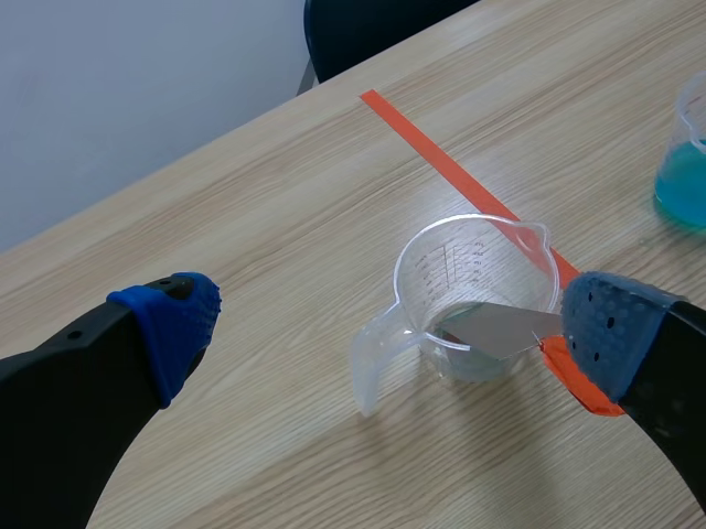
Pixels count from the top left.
How much further away from here is pixel 333,126 than pixel 105,376?
Approx. 16.6 inches.

How much further away from here is pixel 596,38 than pixel 346,273?
Approx. 3.8 inches.

How much further away from here is pixel 172,187 than pixel 460,463?
Approx. 8.7 inches.

How far away does pixel 359,175 sit from the point where this was shot?
Approx. 17.6 inches.

Estimate the true distance between pixel 105,376 and pixel 333,126.
Approx. 18.2 inches.

